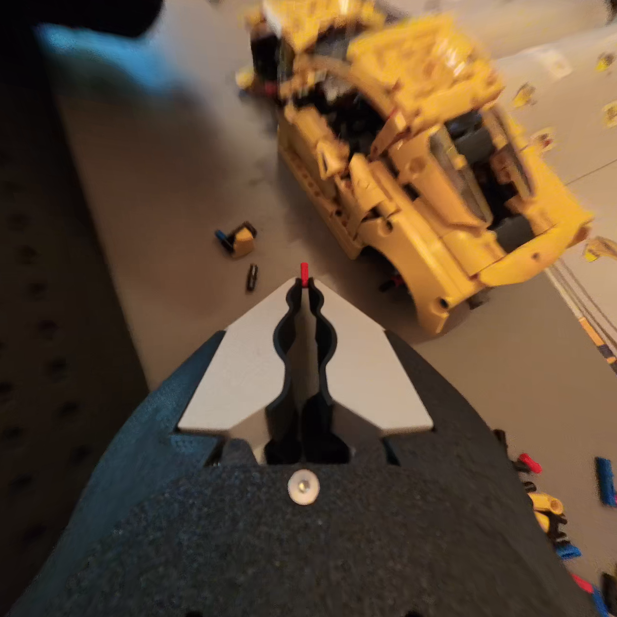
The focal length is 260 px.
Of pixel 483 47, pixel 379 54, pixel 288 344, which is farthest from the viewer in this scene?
pixel 483 47

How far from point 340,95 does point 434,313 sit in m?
0.140

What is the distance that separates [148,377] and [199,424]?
0.104 meters

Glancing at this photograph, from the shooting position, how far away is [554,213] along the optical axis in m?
0.137

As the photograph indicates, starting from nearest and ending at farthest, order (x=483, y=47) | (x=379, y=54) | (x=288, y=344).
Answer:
1. (x=288, y=344)
2. (x=379, y=54)
3. (x=483, y=47)

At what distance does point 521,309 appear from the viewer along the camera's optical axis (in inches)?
6.98

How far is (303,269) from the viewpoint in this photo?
0.493ft

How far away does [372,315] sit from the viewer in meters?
0.167

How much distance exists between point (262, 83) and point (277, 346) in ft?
0.741

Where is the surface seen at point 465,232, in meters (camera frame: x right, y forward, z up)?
(0.078, 0.128, 0.038)

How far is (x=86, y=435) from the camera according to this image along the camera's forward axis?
0.121 meters

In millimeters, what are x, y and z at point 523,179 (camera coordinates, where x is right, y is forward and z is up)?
(109, 131, 65)

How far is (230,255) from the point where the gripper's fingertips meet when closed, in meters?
0.056

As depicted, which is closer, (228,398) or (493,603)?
(493,603)

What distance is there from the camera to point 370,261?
17.7cm

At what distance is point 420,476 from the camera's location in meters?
0.051

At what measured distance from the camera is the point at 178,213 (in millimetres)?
173

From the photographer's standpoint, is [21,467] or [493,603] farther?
[21,467]

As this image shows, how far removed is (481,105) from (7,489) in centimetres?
28.5

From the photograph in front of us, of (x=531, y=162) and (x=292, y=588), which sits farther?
(x=531, y=162)

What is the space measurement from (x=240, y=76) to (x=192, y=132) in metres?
0.058

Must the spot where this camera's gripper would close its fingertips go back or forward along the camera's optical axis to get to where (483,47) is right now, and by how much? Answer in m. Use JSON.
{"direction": "forward", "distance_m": 0.059}

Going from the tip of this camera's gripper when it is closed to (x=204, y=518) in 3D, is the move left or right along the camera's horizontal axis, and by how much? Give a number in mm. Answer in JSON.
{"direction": "left", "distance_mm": 17}

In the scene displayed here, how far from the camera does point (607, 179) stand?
20.5 centimetres

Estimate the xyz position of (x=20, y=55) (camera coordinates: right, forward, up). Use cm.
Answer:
(-19.5, 17.6, 17.2)

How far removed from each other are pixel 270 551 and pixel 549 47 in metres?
0.346

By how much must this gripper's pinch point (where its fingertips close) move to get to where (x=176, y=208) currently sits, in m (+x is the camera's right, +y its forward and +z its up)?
(-0.087, 0.021, 0.052)
